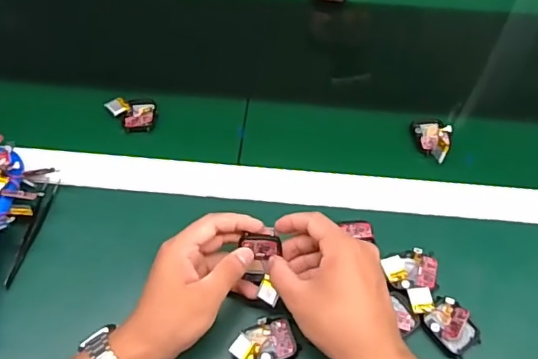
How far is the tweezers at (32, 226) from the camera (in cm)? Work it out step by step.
Edge pixels: (56, 183), (4, 288)
Physical size parallel to the image plane ≈ 11.5 cm
Size in pixels = sqrt((56 - 4)^2 + (288 - 183)^2) = 117 px
Focal length ≈ 510 px
Distance from the camera = focal length * physical size / size in pixels = 510 * 11.5 / 117 = 50.1 cm
